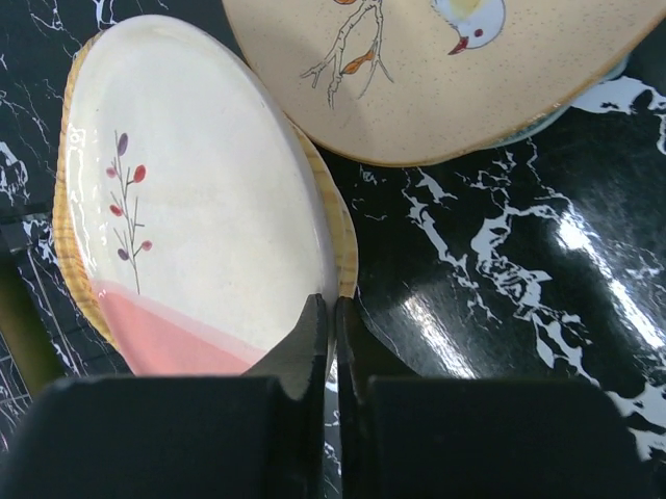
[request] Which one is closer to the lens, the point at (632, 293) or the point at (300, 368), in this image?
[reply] The point at (300, 368).
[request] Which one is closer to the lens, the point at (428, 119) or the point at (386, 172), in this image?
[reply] The point at (428, 119).
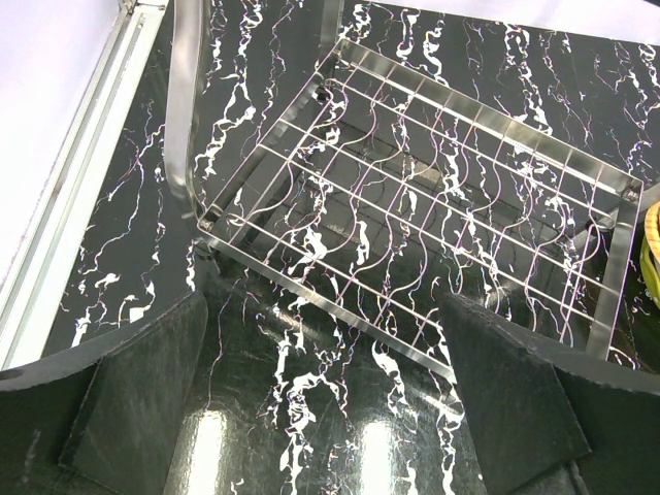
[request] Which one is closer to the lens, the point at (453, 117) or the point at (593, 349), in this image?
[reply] The point at (593, 349).
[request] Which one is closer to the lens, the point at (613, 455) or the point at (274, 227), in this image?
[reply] The point at (613, 455).
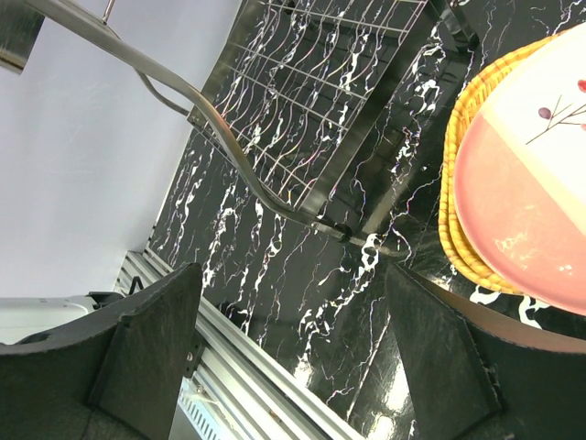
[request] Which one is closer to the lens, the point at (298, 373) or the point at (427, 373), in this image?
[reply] The point at (427, 373).
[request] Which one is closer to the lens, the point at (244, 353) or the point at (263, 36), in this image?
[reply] The point at (244, 353).
